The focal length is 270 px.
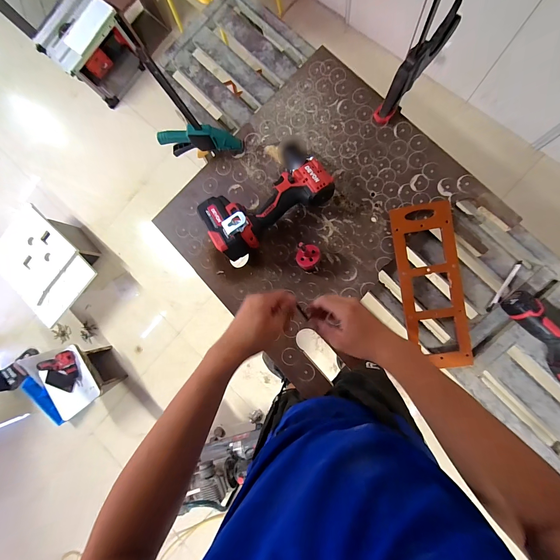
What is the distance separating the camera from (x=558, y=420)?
0.510m

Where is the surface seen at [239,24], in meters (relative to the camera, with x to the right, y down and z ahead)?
(-0.096, -0.602, 0.637)

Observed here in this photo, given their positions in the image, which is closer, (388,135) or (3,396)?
(388,135)

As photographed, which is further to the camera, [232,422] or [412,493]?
[232,422]

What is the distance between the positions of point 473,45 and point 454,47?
0.088 m

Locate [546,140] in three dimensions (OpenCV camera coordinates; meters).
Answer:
(1.304, -0.683, 1.319)

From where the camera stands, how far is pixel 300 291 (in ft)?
1.859

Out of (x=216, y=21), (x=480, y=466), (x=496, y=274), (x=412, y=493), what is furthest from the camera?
(x=216, y=21)

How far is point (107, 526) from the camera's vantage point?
0.284 metres

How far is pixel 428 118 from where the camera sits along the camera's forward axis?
1.406 meters

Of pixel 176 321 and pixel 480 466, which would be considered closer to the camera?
pixel 480 466

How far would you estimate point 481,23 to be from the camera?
1.100m

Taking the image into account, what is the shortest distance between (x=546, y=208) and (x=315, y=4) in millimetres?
1797

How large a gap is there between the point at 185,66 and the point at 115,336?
1.544 meters

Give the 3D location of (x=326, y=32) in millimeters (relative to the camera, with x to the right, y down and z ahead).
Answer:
(263, -1394, 1524)

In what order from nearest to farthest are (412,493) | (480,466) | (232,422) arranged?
(412,493) → (480,466) → (232,422)

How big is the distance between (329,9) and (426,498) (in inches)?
86.03

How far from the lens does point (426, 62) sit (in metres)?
0.500

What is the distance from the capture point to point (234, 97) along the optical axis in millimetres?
637

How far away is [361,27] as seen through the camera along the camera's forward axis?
4.802ft

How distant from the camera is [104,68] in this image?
157.4 centimetres

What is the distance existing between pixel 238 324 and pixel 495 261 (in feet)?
1.695

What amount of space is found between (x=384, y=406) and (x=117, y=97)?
2.284 meters
